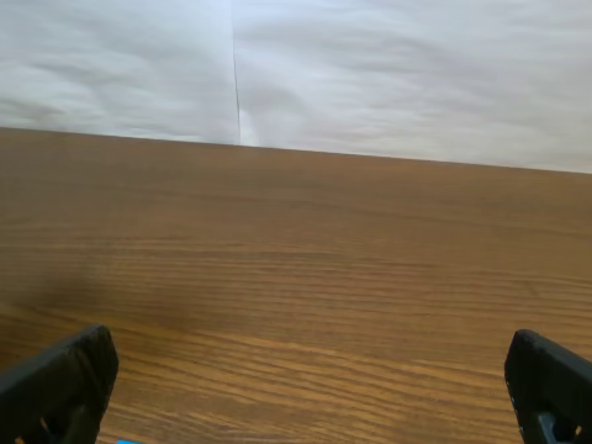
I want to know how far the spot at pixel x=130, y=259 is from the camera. About 0.416 meters
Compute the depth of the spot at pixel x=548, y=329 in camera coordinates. About 0.329 meters
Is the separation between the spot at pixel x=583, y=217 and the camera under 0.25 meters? No
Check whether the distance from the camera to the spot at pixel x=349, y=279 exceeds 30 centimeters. Yes
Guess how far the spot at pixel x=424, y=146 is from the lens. About 0.610 meters
